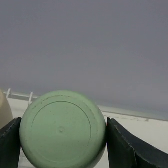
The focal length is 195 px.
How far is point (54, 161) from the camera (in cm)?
11.4
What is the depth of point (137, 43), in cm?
48.3
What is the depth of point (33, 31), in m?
0.466
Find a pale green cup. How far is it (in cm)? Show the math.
Pixel: (61, 141)
Edge pixels: (19, 134), (104, 134)
Apparent size = 104 - 19 = 85 px
Real size ≈ 5.3 cm
Depth = focal length · real size / apparent size = 195 · 5.3 / 85 = 12.2 cm
